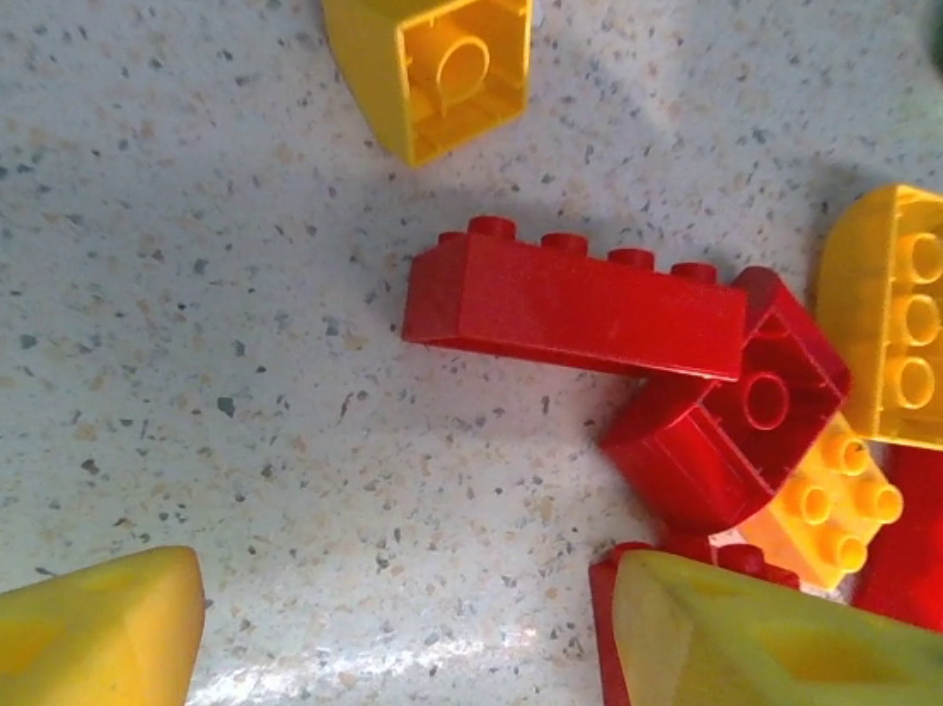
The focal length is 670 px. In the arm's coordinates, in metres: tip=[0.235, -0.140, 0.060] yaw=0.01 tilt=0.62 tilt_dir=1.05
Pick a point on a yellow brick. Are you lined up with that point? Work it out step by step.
Yellow brick: pixel (428, 14)
Where the gripper would land if lowered straight down: (327, 516)
Offset right in the image ≈ 0.010 m
Offset up in the image ≈ 0.094 m
Image right, in the arm's axes = (cos(yaw), sin(yaw)) = (cos(0.01), sin(0.01)) = (1.000, 0.010)
Image up, in the arm's axes = (-sin(yaw), cos(yaw)) = (-0.010, 1.000)
Move = offset right × image right + offset up × image up = 0.010 × (1.000, 0.010) + 0.094 × (-0.010, 1.000) = (0.009, 0.094) m
New position = tip + move = (0.235, -0.140) + (0.009, 0.094) = (0.244, -0.046) m
Length of the move = √(0.009² + 0.094²) = 0.094 m
Lined up (within 0.02 m)? 0.094 ≥ 0.02, so no
